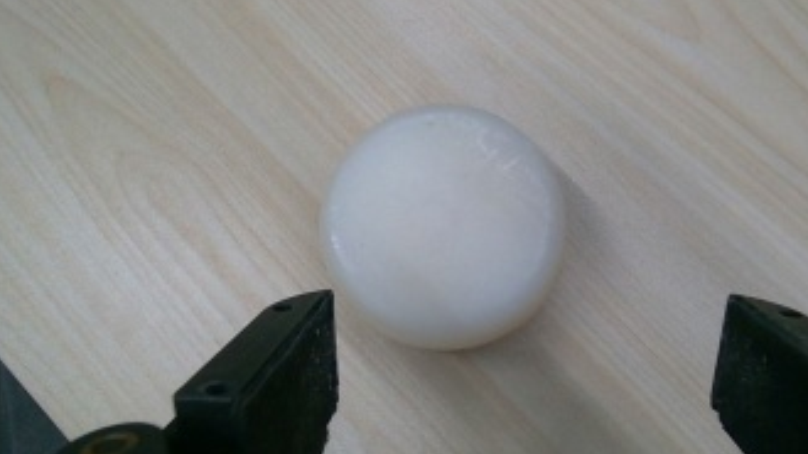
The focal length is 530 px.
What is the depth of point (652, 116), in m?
0.175
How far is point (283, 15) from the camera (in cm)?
18.1
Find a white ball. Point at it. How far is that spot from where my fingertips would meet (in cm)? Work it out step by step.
Where the fingertips would meet: pixel (514, 322), depth ≈ 11.2 cm
White ball: pixel (443, 209), depth ≈ 13.6 cm
Forward = object depth - fingertip depth = 13.6 - 11.2 = 2.4 cm
Right of the fingertips ≈ -1.6 cm
Down from the fingertips ≈ -2.7 cm
Total distance = √(forward² + right² + down²) = √(2.4² + (-1.6)² + (-2.7)²) = 4.0 cm
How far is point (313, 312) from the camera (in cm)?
8.9
